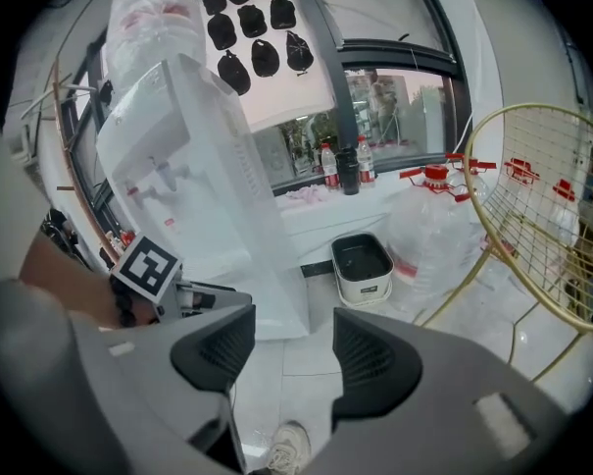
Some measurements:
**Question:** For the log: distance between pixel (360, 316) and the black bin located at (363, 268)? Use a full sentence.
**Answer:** From pixel (360, 316) to the black bin located at (363, 268) it is 54.0cm.

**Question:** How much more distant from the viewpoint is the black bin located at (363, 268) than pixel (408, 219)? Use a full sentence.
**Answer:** The camera's distance to the black bin located at (363, 268) is greater than its distance to pixel (408, 219) by 18.5cm.

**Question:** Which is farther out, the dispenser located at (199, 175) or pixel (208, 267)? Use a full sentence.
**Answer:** In this photo, of the dispenser located at (199, 175) and pixel (208, 267), the more distant one is pixel (208, 267).

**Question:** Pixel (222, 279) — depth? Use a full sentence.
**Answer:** The camera is separated from pixel (222, 279) by 29.1cm.

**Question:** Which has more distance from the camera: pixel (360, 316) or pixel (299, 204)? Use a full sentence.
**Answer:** Of pixel (299, 204) and pixel (360, 316), the more distant from the viewpoint is pixel (299, 204).

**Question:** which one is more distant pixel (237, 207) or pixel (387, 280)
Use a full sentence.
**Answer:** Ranking pixel (237, 207) and pixel (387, 280) by depth, the farther comes out as pixel (387, 280).

